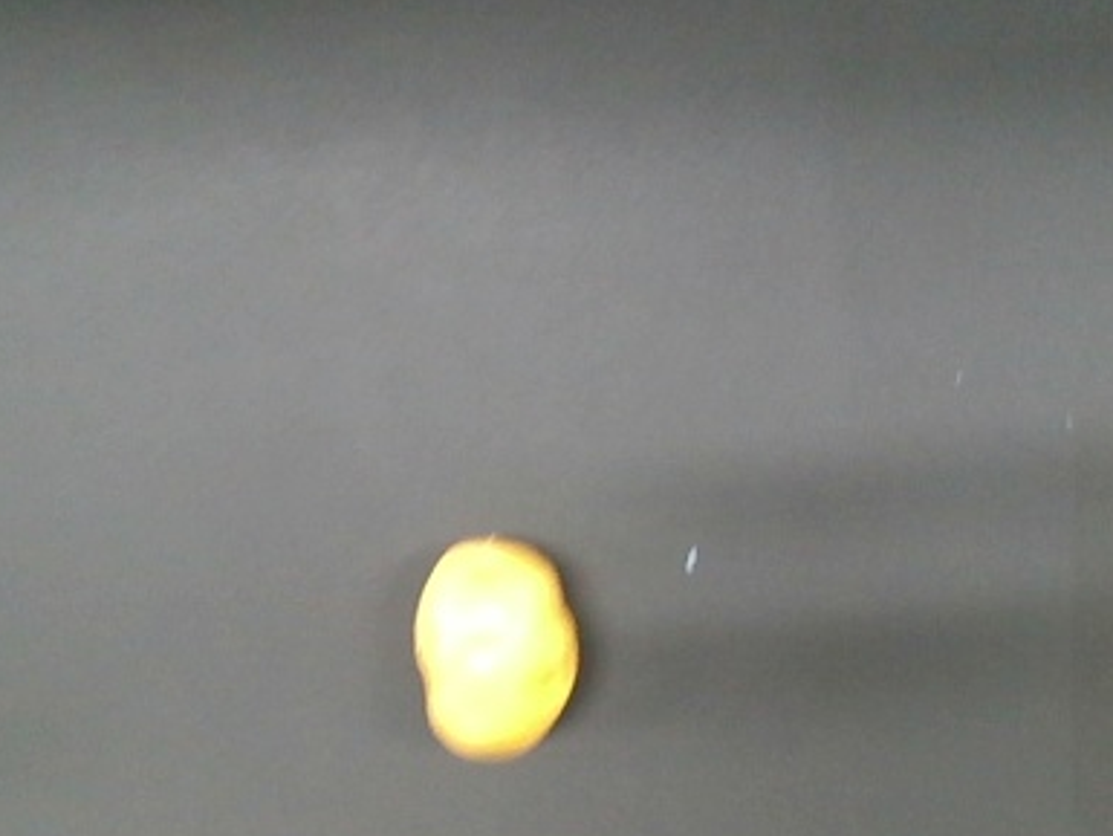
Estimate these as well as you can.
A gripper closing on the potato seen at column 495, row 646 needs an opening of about 72 mm.
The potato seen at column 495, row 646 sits 476 mm from the camera.
